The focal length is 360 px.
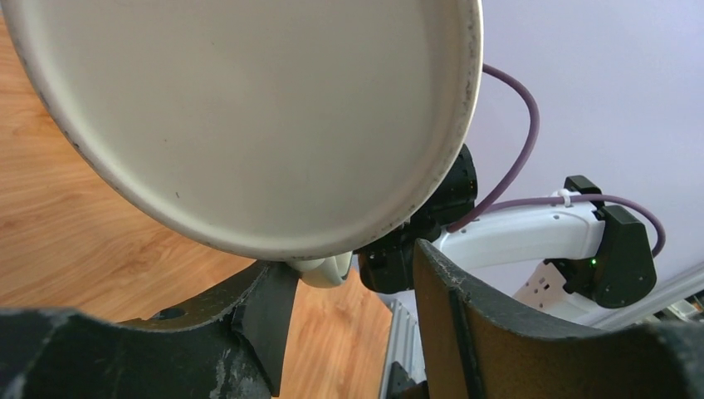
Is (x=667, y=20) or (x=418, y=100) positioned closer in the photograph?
(x=418, y=100)

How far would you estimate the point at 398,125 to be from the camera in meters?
0.090

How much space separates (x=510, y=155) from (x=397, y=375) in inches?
18.63

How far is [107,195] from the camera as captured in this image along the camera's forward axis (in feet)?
1.272

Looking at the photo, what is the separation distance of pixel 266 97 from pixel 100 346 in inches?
2.62

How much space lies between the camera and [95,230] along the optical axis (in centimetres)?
35.1

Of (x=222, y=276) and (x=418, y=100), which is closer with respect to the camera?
(x=418, y=100)

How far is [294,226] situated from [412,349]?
2.368ft

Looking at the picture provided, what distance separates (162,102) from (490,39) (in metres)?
0.701

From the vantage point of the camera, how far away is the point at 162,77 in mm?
88

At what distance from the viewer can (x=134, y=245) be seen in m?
0.376

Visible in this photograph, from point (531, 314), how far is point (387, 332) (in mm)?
681

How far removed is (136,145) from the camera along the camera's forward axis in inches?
3.61

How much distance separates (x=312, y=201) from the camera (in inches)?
3.84

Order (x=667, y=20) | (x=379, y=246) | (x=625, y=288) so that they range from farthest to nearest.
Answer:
(x=667, y=20), (x=625, y=288), (x=379, y=246)

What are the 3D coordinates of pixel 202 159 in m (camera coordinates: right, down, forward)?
(-0.041, -0.012, 0.094)

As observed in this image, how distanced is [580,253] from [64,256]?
0.489 meters

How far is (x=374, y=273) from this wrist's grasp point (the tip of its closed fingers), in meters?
0.194

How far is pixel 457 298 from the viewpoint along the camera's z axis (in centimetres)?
8.7

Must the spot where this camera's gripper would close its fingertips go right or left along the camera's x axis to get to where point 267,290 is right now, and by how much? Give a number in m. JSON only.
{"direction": "left", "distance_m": 0.023}

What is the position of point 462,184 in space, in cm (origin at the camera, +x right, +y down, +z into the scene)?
(9.0, -1.6, 30.9)

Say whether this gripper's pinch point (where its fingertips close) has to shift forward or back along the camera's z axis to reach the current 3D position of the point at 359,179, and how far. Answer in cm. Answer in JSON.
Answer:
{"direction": "back", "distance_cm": 5.4}

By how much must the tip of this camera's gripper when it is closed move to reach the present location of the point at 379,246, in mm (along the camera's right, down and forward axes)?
(21, 22, 181)

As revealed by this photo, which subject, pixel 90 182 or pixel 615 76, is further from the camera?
pixel 615 76

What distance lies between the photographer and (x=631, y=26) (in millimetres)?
601

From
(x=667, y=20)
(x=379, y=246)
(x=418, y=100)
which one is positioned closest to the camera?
(x=418, y=100)

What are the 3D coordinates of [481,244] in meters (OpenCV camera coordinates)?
(0.121, 0.041, 0.352)
